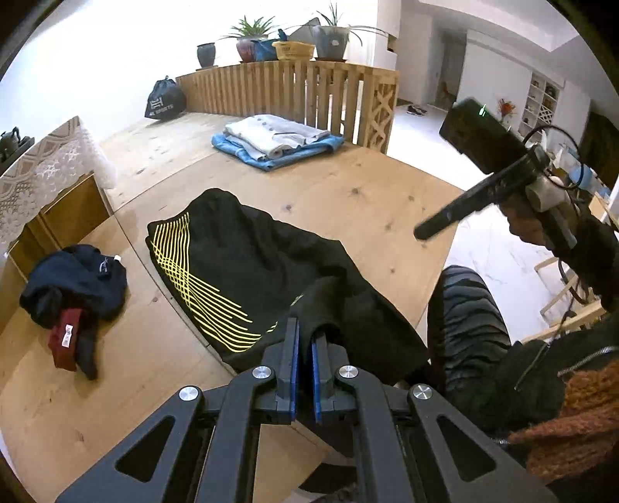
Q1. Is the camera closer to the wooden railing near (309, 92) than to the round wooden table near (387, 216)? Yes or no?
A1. no

